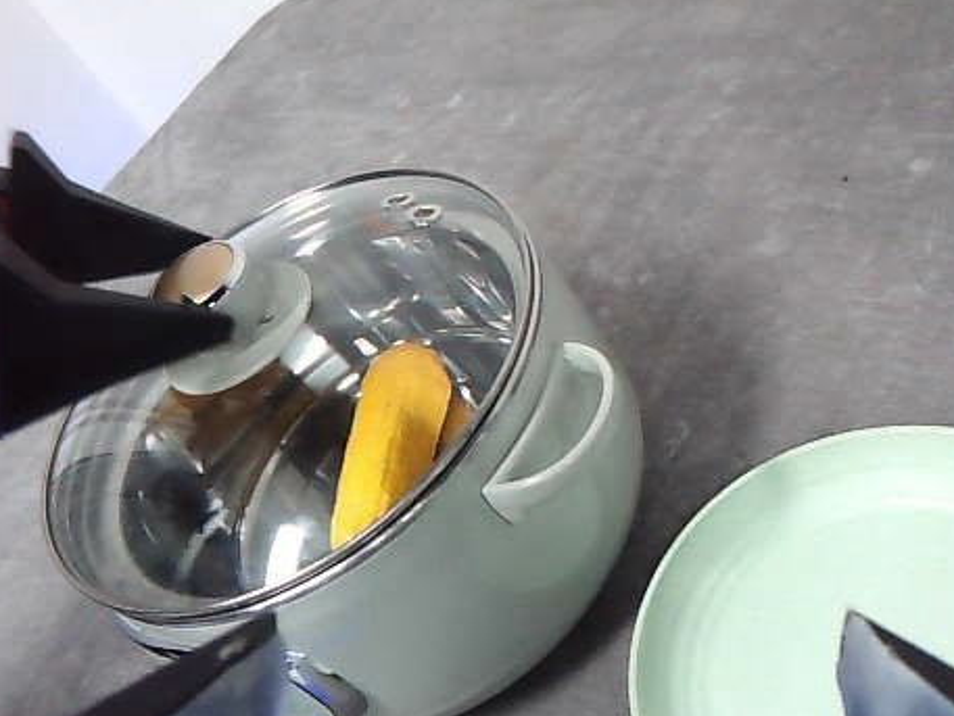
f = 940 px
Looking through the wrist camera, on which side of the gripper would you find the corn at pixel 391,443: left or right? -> left
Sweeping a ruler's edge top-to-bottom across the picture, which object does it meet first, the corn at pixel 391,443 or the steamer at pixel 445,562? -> the corn
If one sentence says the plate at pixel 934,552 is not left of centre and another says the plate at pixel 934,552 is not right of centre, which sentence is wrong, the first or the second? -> the second
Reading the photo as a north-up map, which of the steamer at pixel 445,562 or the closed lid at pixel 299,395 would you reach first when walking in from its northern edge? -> the closed lid
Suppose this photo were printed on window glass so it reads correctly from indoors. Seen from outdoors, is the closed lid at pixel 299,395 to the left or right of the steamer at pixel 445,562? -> right
